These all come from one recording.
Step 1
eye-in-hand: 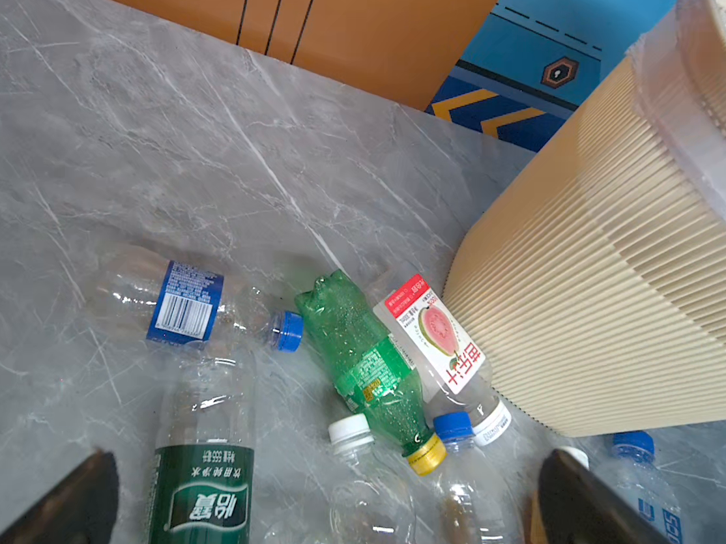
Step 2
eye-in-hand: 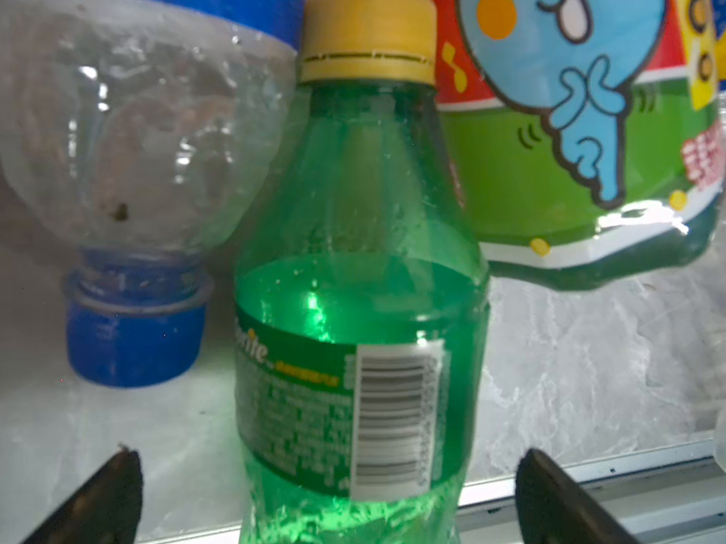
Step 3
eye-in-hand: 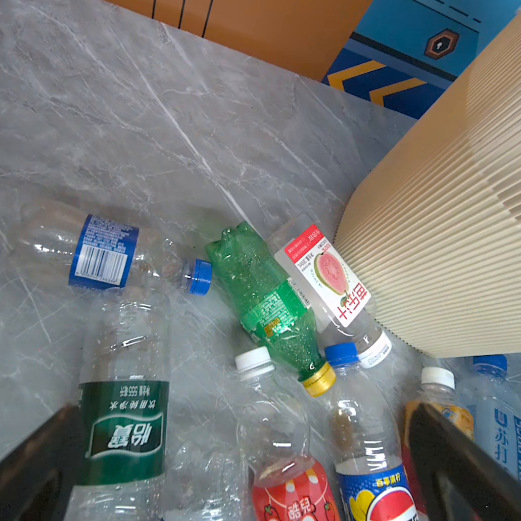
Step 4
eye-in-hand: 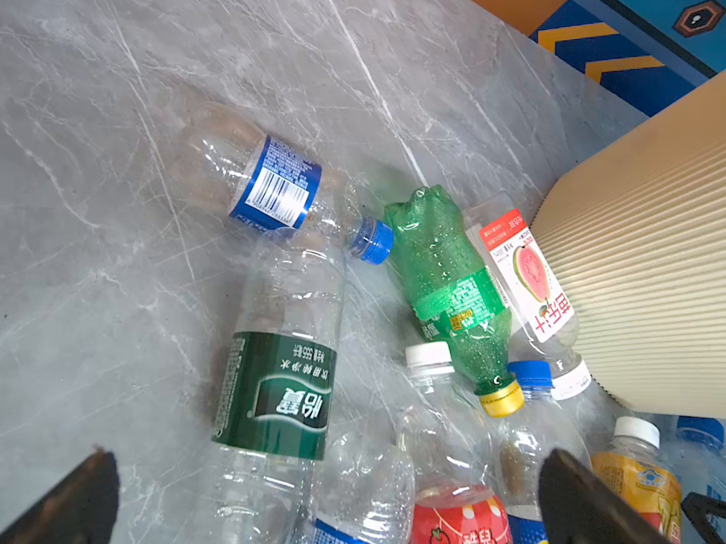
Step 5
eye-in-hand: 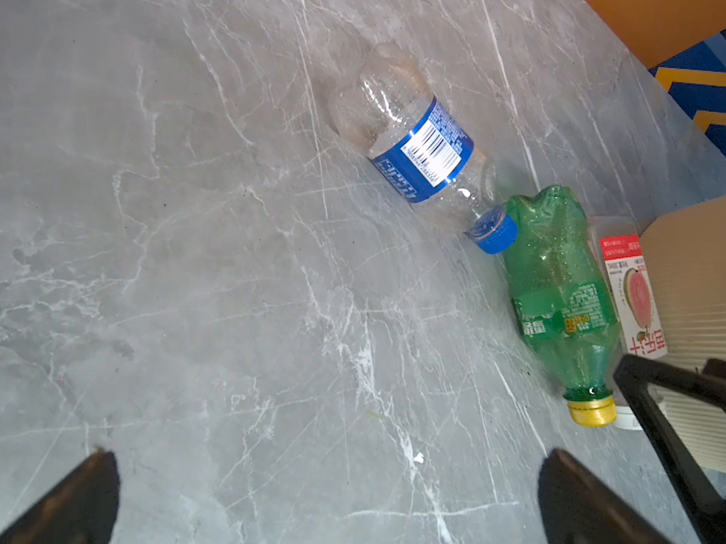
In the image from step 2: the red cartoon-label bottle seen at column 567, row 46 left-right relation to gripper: Right
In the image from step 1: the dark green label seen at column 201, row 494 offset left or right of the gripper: 7.3 centimetres left
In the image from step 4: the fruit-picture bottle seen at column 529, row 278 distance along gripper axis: 23.0 centimetres
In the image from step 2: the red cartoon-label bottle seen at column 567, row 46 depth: 8.5 centimetres
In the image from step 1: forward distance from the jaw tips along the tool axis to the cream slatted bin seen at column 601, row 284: 18.4 centimetres
